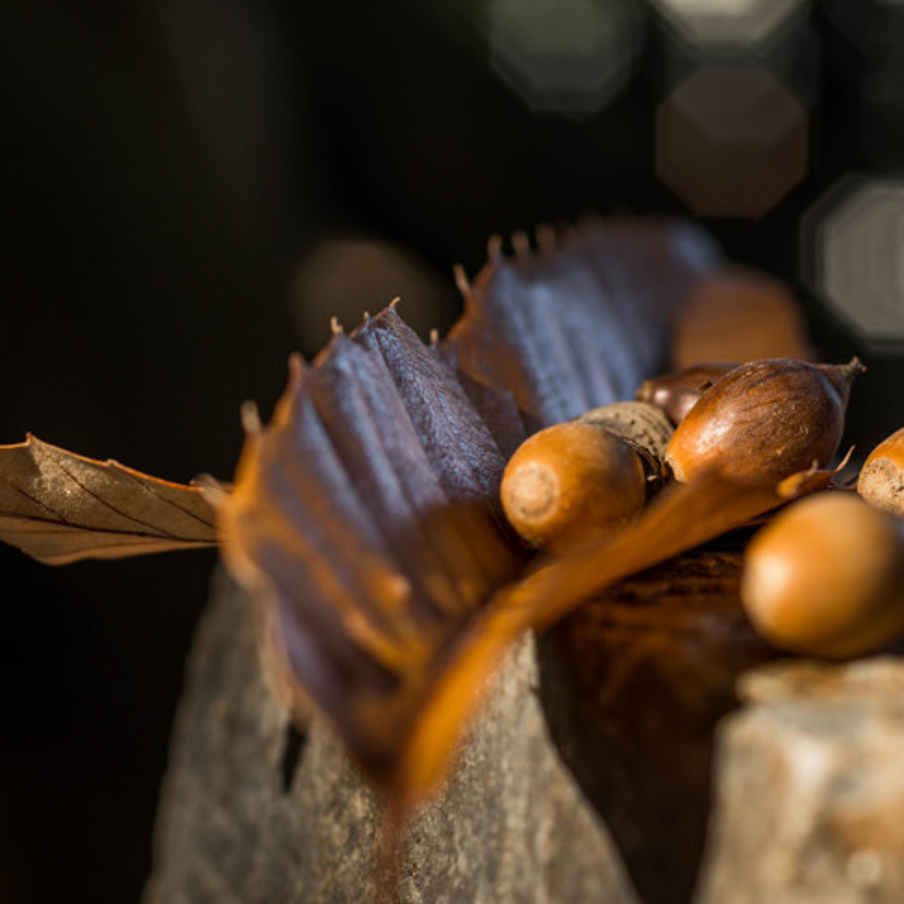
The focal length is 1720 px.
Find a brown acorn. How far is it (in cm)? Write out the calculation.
Position in the image: (762, 423)
Edge pixels: (667, 462), (862, 369)
Size in the image = √((862 - 667)² + (462 - 369)²) = 216 px
Physical size ≈ 2.4 cm
Distance from the camera = focal length · physical size / size in the image = 1720 · 2.4 / 216 = 19.1 cm
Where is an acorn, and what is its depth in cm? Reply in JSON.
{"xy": [836, 577], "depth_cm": 15.0}
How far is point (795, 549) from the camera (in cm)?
15.1
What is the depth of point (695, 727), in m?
0.155
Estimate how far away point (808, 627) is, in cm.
15.2
